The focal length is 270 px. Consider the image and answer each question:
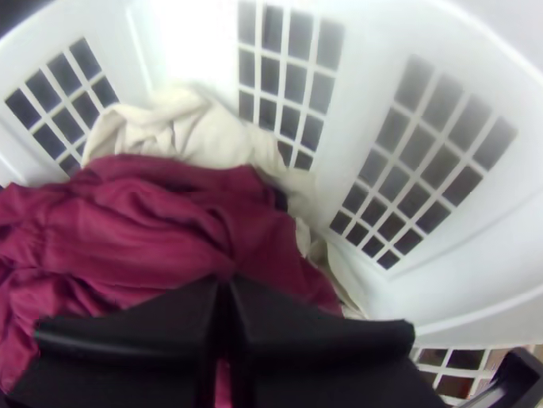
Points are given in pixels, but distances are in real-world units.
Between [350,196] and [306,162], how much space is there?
5.0 cm

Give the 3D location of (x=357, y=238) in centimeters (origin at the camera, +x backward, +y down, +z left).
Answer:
(-26.5, 3.4, -8.8)

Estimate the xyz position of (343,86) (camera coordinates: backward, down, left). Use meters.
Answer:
(-0.173, -0.080, -0.053)

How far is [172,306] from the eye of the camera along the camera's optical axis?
6.2 cm

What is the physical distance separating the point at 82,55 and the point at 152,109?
0.078 metres

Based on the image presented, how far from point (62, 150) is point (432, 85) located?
28.2 cm

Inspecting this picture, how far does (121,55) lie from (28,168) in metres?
0.126

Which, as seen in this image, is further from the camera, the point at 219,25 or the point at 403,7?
the point at 219,25

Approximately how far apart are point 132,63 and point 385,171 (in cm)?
23.0

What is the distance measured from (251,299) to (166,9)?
229 mm

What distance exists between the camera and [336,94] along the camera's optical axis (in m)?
0.181

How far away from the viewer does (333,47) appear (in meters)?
0.155

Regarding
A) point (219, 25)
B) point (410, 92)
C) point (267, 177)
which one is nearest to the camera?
point (410, 92)

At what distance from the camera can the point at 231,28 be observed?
6.94 inches

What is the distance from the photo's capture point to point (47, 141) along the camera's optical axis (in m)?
0.165

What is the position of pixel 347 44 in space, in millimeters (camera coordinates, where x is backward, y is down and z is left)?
(-148, -99, -52)

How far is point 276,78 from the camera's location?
0.198 m

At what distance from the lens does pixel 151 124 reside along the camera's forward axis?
0.196 metres

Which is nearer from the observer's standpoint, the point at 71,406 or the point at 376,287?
the point at 71,406

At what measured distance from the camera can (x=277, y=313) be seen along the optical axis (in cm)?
6.3

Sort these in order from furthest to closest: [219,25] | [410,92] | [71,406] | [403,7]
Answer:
1. [219,25]
2. [410,92]
3. [403,7]
4. [71,406]

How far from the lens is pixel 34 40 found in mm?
113
